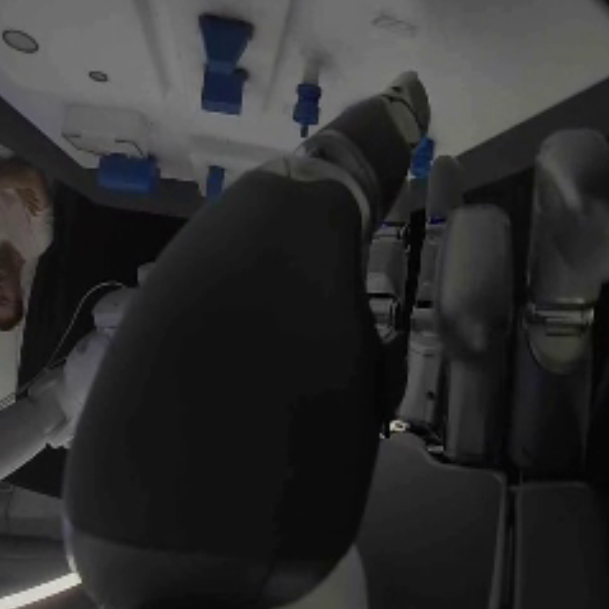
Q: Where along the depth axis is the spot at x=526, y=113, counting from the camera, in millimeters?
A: 176 mm
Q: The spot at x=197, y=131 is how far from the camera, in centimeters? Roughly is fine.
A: 27 cm
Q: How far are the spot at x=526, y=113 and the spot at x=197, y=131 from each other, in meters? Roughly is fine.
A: 0.25 m
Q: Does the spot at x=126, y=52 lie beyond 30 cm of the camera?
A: No
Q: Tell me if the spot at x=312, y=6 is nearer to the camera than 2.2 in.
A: No
